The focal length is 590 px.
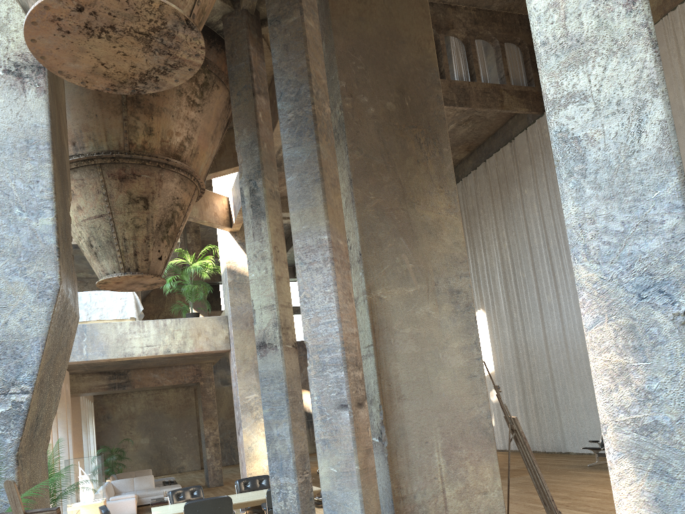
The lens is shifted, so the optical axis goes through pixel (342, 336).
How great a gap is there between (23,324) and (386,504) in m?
3.19

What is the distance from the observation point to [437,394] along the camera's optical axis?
529cm

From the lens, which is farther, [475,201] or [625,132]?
[475,201]

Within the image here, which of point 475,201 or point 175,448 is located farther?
point 175,448

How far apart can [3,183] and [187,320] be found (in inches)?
303

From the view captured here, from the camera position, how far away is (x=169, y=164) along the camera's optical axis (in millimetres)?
6886

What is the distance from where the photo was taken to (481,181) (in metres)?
17.9

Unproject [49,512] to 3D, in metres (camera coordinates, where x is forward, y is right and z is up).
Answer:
(2.30, -1.15, -0.69)

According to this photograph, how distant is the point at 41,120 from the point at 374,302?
2.96 m

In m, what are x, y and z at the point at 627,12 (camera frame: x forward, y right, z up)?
(1.71, 0.83, 0.94)

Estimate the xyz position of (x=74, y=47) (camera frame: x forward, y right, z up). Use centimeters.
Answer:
(283, -129, 139)

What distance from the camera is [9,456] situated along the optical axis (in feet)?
12.9

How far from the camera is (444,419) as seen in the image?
5272 millimetres

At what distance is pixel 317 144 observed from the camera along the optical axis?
4.46m

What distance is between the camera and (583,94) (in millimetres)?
1754

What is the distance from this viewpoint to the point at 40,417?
14.9 ft

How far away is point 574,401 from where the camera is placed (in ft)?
48.4

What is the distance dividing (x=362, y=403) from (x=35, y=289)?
249cm

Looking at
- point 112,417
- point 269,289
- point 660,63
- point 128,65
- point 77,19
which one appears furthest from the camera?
point 112,417

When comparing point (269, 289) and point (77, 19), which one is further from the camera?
point (269, 289)

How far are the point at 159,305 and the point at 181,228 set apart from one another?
20939 millimetres

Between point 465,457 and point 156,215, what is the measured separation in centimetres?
448

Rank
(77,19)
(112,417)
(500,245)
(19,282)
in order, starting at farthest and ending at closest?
(112,417) > (500,245) > (19,282) > (77,19)
